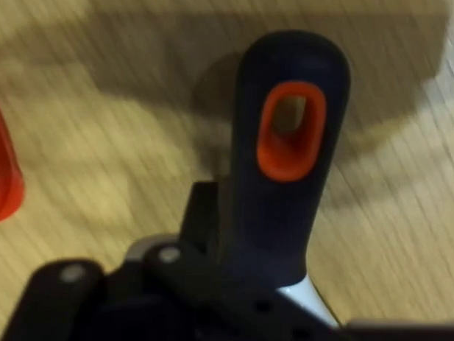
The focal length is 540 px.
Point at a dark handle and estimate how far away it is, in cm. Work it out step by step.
Pixel: (271, 222)
Opposite edges: (231, 145), (329, 168)
Span in the image = sqrt((329 - 231)^2 + (168 - 145)^2) = 101 px
Actual span ≈ 3.5 cm
Distance from the camera = focal length * actual span / span in the image = 540 * 3.5 / 101 = 18.7 cm
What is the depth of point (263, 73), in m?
0.177
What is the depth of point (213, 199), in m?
0.143
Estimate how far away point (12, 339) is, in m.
0.090
